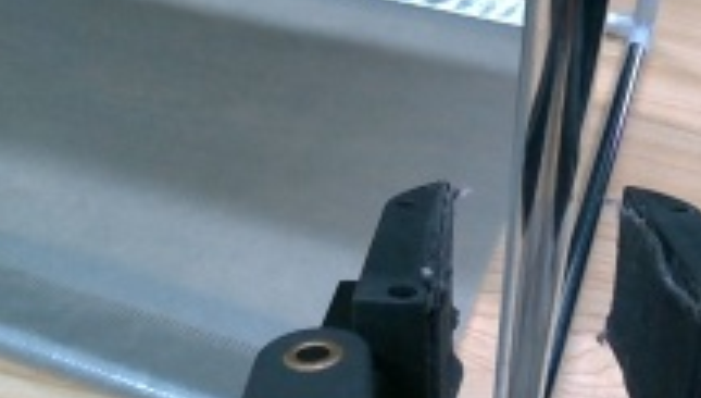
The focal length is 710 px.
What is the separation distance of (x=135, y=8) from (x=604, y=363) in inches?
11.46

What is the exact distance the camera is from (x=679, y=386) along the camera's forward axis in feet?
0.26

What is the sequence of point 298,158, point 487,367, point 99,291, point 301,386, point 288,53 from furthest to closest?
point 288,53, point 298,158, point 99,291, point 487,367, point 301,386

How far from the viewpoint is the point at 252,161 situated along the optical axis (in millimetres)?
290

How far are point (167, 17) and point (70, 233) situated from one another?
14.7cm

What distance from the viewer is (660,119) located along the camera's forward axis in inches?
11.75

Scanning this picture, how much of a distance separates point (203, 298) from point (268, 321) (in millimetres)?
24

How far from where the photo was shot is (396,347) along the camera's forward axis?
0.08m

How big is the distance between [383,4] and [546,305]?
28.0 cm

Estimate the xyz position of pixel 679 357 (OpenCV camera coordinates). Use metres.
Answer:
(0.039, 0.019, 0.079)

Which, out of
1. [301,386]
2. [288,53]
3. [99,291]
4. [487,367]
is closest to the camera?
[301,386]

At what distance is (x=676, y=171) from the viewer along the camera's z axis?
0.27 metres

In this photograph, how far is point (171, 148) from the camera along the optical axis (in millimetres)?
298

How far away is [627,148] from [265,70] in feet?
0.55

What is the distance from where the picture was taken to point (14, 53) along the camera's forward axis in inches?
13.94

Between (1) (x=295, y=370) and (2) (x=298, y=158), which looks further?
(2) (x=298, y=158)

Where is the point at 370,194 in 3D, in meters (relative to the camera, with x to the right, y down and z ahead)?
(0.008, -0.002, 0.273)

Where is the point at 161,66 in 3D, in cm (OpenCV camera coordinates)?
(-8.3, -5.9, 34.1)

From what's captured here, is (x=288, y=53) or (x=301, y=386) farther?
(x=288, y=53)

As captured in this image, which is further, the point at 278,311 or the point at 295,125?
the point at 295,125

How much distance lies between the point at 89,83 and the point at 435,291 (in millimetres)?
288

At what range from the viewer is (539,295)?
12.1 cm

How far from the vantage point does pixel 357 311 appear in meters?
0.08
